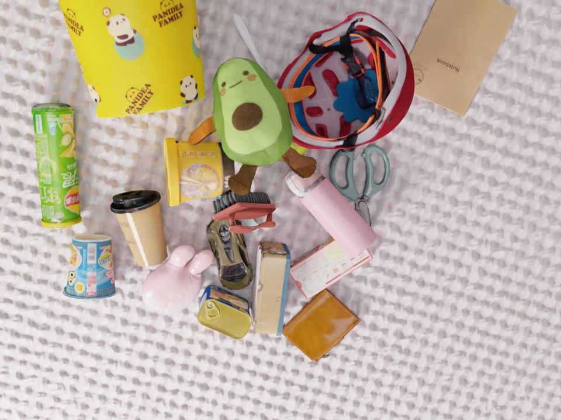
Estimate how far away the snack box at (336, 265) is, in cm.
105.8
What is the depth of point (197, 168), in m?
0.886
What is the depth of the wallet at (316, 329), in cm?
108.7
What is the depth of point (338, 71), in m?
0.848
